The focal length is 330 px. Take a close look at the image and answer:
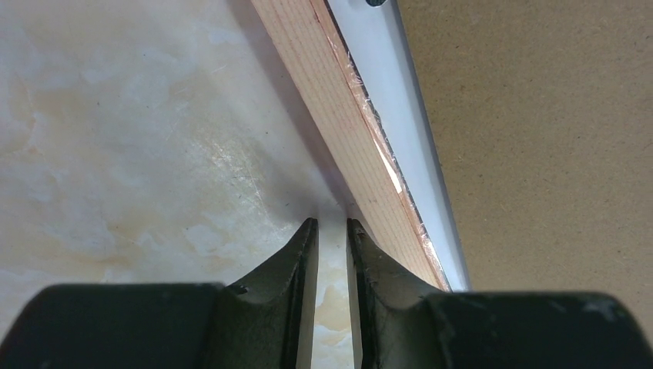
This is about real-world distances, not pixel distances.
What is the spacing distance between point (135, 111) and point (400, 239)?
117mm

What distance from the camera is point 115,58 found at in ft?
0.386

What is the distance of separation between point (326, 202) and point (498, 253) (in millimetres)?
96

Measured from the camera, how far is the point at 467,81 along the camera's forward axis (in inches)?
5.24

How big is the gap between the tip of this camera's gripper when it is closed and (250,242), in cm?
3.9

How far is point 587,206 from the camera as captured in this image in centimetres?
16.2

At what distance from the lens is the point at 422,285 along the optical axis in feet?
0.255

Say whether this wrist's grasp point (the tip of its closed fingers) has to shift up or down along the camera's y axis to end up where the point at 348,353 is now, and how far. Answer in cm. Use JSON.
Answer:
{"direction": "down", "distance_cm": 7.9}

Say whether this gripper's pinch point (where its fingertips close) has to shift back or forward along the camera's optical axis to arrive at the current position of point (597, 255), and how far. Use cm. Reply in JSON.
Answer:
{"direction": "forward", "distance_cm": 2.7}

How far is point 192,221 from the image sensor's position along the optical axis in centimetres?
14.8

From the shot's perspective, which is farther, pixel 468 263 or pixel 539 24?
pixel 468 263

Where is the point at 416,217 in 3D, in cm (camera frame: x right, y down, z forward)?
(3.8, 1.5, 15.0)

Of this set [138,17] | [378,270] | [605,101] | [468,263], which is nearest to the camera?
[378,270]

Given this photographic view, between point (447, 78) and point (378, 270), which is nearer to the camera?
point (378, 270)

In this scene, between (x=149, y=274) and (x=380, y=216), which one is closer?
(x=380, y=216)

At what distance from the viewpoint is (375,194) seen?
0.130 m

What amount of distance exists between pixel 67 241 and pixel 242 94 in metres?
0.105

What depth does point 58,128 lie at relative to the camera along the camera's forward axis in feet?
0.414

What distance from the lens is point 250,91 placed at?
0.414ft

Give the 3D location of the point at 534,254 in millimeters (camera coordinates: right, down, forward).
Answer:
(106, 37, 173)

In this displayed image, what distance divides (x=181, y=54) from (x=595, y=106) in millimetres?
168

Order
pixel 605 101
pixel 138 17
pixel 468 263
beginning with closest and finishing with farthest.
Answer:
pixel 138 17 < pixel 605 101 < pixel 468 263

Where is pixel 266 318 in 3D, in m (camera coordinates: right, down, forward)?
(-0.009, 0.018, 0.044)

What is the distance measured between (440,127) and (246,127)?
0.264ft

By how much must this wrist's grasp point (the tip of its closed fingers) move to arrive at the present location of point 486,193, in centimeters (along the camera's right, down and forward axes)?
(7.3, -1.5, 0.7)

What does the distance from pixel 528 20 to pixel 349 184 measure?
0.092 meters

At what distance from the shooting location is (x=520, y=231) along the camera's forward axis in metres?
0.167
